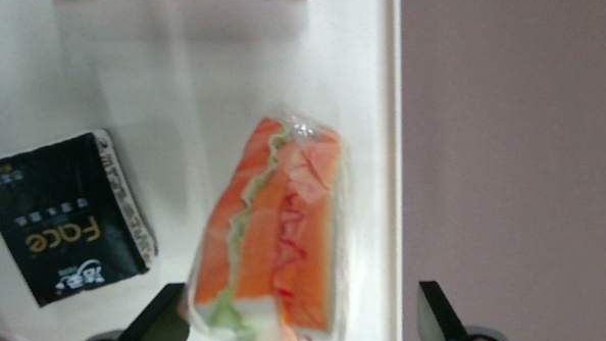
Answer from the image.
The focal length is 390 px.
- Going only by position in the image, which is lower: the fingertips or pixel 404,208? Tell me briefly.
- In the image, the fingertips appear lower than pixel 404,208.
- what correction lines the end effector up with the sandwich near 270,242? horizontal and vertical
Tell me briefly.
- 1.0cm to the left and 2.7cm up, roughly.
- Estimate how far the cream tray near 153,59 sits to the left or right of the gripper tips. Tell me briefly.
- Looks like 8.0cm to the left.
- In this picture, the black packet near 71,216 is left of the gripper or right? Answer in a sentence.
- For the black packet near 71,216, it's left.
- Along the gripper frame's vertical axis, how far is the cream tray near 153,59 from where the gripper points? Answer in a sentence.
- For the arm to point straight at the cream tray near 153,59, its up/down shift in the gripper's own frame is 9.3cm up.
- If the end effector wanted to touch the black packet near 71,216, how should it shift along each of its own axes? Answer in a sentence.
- You'd move 10.8cm to the left, 2.0cm up and 2.4cm forward.
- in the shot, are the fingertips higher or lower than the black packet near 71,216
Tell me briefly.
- In the shot, the fingertips appear lower than the black packet near 71,216.
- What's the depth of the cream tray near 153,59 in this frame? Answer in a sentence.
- I'd say 19.8cm.
